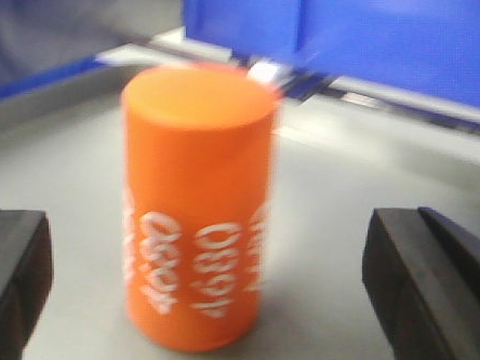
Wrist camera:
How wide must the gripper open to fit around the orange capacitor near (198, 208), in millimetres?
44mm.
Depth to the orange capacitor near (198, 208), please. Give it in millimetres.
148mm.
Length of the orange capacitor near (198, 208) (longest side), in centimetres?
9.3cm.
